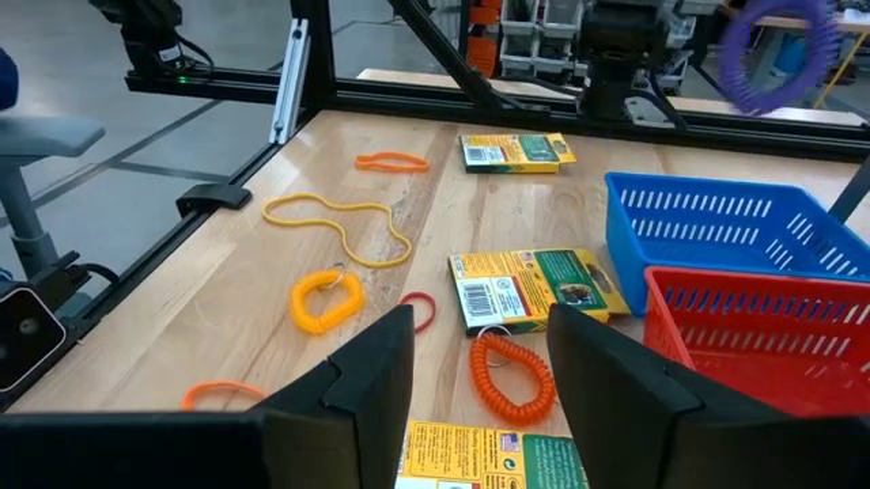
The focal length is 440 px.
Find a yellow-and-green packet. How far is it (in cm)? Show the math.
Location: (534, 284)
Edge pixels: (457, 294), (613, 286)
Apparent span = √((613 - 457)² + (294 - 286)²) = 156 px
Real span ≈ 11.3 cm
Depth = focal length × real span / apparent span = 440 × 11.3 / 156 = 31.9 cm
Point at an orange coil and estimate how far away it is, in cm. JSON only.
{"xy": [513, 376], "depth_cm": 26.0}
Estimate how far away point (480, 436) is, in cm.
21.9
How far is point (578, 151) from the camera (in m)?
0.506
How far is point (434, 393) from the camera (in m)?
0.251
